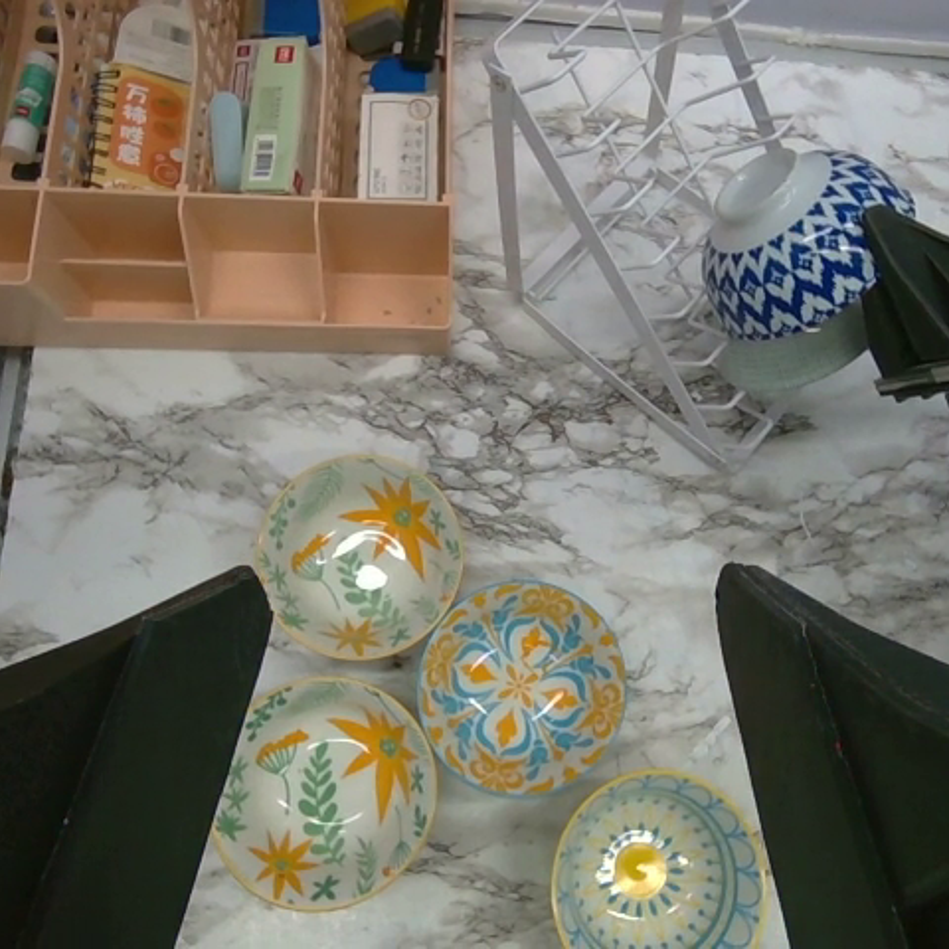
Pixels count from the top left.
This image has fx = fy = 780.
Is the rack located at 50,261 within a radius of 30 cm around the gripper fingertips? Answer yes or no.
no
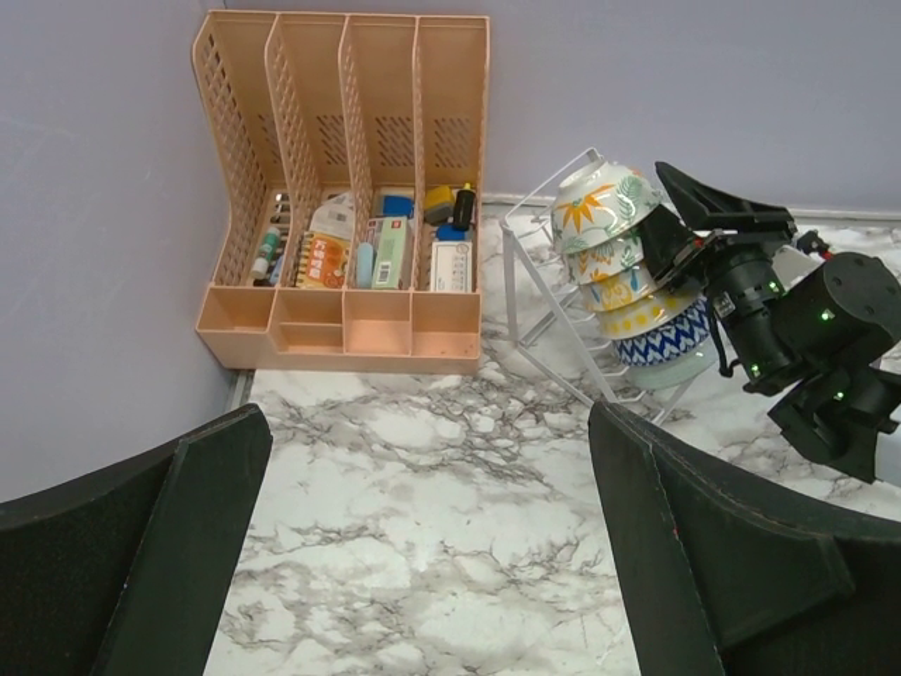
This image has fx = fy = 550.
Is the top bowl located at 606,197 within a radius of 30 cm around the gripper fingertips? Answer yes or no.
no
